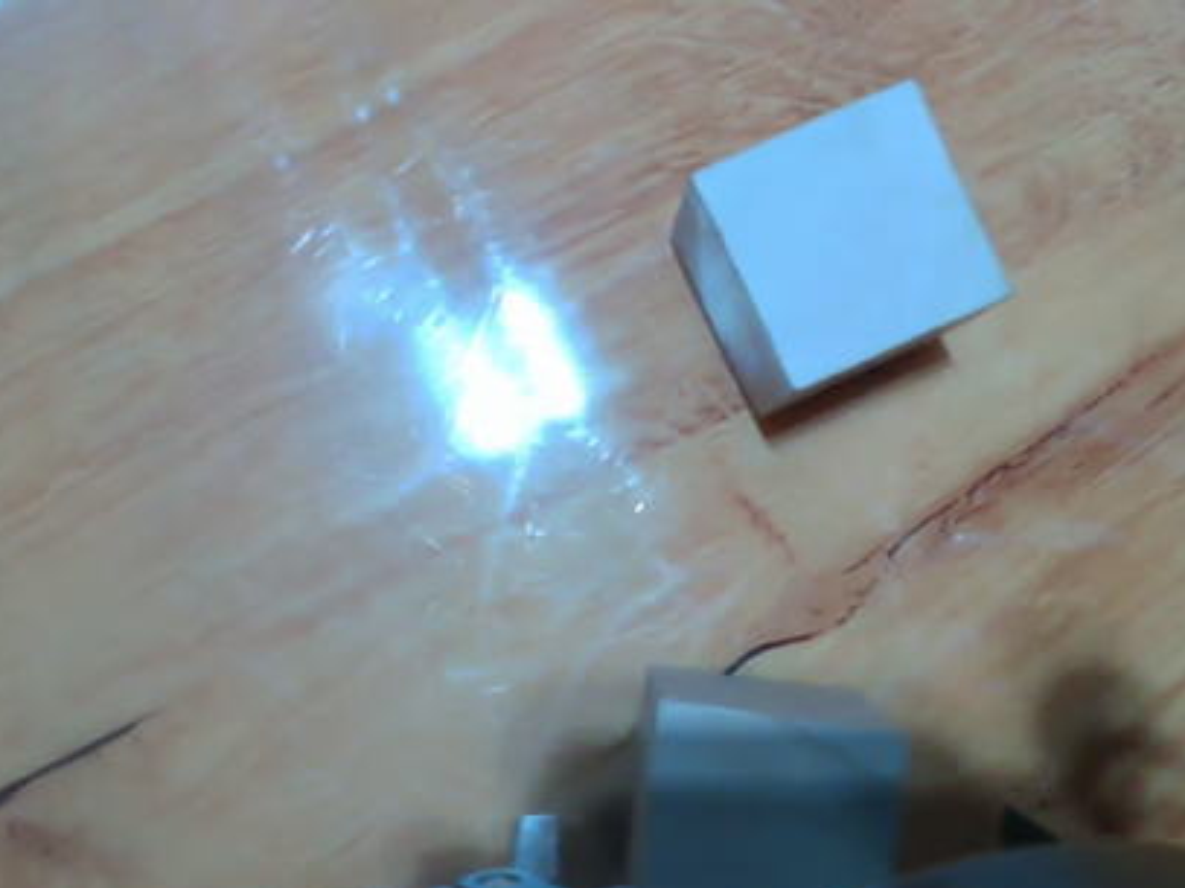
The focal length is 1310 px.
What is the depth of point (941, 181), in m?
0.264
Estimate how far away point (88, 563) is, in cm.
30.9
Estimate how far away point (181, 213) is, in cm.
31.3
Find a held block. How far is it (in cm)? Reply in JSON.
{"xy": [764, 793], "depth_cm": 26.0}
